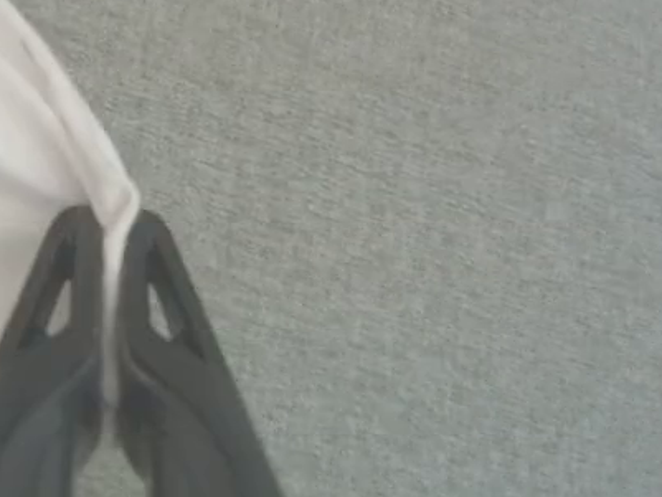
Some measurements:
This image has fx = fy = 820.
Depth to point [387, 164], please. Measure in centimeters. 20.1 centimeters.
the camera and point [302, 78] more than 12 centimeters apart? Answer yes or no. Yes.
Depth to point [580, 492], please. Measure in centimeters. 21.6 centimeters.
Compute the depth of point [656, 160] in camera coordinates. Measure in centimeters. 24.4 centimeters.
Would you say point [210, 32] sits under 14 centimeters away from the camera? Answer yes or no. No.
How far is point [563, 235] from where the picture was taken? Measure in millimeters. 224 millimeters.
